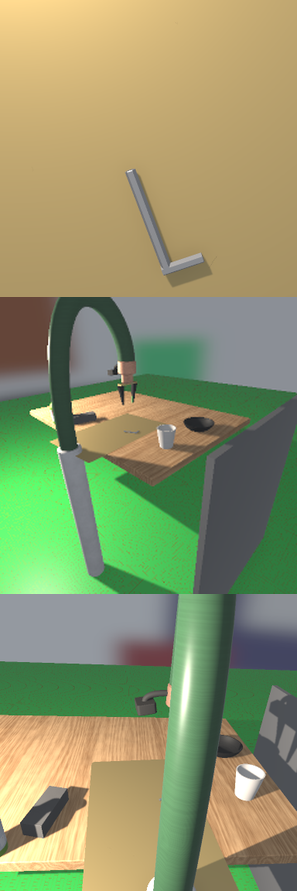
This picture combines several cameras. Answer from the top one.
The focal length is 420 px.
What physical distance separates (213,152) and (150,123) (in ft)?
0.134

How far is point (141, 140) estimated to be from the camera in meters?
0.246

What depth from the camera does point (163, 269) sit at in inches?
9.82

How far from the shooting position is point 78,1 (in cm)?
23.9

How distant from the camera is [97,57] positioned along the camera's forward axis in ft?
0.794

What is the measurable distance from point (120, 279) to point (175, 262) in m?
0.036

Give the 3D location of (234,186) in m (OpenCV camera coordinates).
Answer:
(0.051, 0.022, 0.247)

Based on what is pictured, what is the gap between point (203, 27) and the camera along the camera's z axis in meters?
0.237

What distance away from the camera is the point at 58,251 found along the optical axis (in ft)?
0.844

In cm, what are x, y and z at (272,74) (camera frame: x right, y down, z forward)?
(7.0, -4.1, 23.8)

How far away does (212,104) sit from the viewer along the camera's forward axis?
0.242 meters

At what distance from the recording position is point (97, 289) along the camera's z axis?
0.850 ft

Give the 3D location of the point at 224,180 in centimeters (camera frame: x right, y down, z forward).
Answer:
(4.5, 1.9, 24.7)

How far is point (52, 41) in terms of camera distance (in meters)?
0.242
